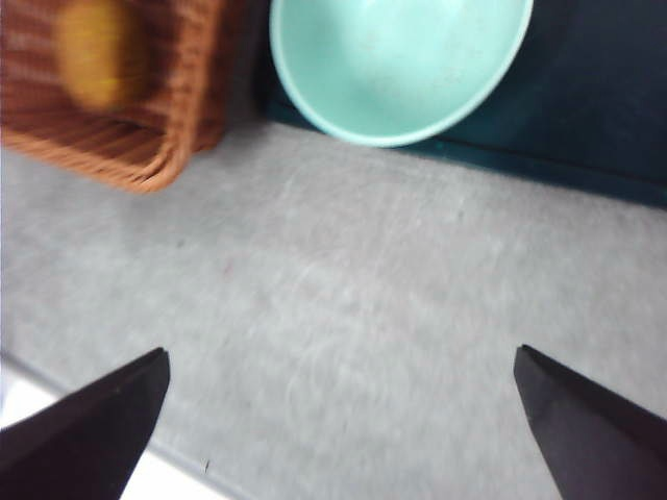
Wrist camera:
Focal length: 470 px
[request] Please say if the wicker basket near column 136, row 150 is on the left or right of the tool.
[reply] Left
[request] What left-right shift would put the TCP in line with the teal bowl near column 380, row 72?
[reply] Right 0.8 inches
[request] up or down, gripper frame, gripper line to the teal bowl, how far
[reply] Up 2.7 inches
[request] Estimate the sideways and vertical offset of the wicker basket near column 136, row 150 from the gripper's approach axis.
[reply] Left 5.0 inches, up 0.9 inches
